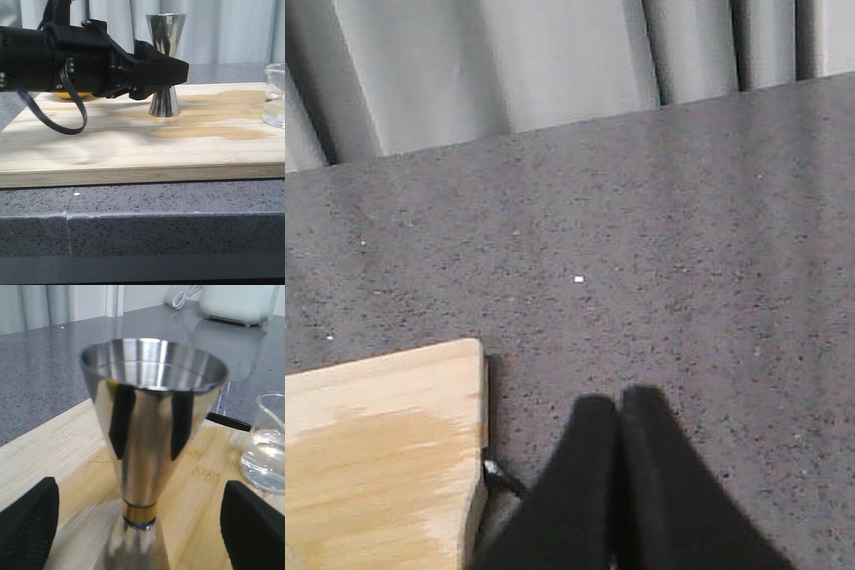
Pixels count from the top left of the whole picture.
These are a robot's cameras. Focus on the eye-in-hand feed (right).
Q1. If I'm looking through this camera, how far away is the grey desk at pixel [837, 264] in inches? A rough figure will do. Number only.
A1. 18

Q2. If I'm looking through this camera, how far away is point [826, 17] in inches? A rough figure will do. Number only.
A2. 26

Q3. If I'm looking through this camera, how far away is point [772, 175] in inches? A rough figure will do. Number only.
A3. 22

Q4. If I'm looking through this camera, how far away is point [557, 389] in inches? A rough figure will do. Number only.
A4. 17

